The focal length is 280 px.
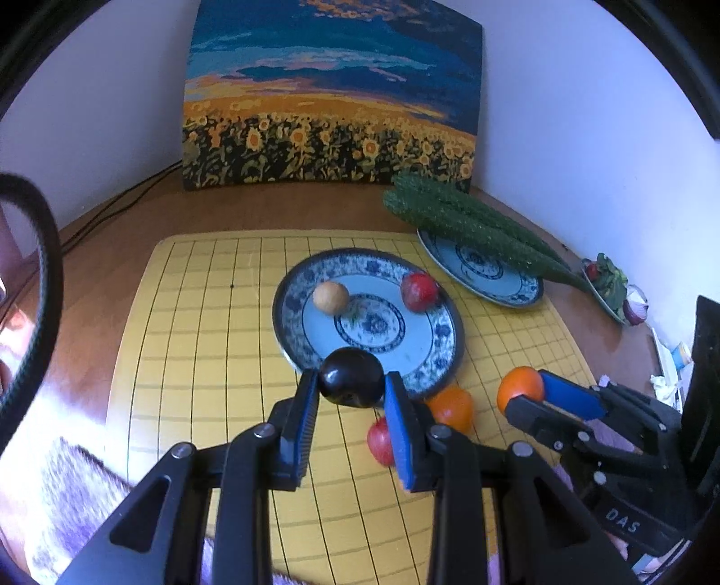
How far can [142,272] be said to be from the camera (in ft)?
0.687

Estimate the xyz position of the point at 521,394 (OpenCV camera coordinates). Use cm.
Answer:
(9.7, 4.8, 12.6)

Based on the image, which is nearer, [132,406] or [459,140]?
[132,406]

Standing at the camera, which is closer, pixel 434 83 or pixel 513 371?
pixel 513 371

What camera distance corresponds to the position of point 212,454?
0.070 meters

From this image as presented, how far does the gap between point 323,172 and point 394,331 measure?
27.4cm

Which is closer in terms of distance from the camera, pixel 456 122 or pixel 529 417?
pixel 529 417

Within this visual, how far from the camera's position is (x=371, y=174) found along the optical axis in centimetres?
38.9

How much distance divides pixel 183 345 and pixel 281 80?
35.0 centimetres

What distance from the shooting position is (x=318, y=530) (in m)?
0.115

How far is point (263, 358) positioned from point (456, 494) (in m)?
0.153

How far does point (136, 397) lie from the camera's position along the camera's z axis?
0.138 metres

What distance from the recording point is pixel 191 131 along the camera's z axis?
26.8 centimetres

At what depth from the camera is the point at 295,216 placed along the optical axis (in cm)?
30.3

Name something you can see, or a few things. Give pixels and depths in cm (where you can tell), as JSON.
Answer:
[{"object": "dark plum", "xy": [352, 377], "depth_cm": 11.1}, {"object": "small dish", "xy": [604, 304]}, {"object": "blue-patterned plate", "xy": [443, 360], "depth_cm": 19.4}, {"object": "tan round fruit", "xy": [331, 297], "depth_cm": 19.6}, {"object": "red fruit", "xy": [420, 292], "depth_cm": 20.8}]

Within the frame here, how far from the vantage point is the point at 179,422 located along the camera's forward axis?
137mm

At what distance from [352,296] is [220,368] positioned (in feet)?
0.385

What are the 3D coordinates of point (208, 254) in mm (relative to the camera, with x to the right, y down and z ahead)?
(-132, -50, 234)
